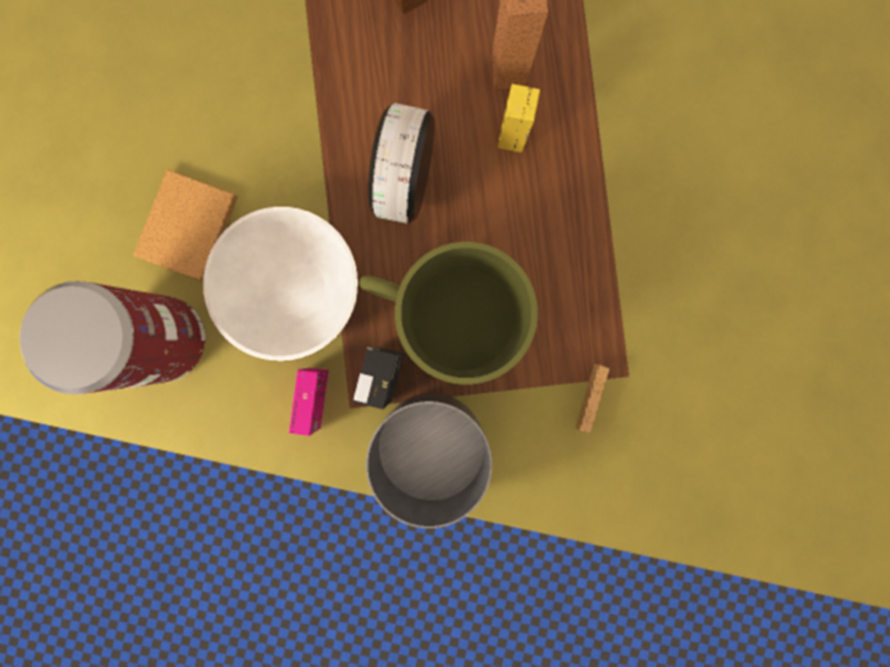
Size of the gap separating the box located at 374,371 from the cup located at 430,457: 0.6 cm
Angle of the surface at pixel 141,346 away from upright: 0 deg
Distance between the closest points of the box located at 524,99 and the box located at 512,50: 2.7 cm
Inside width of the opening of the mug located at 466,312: 9.0 cm
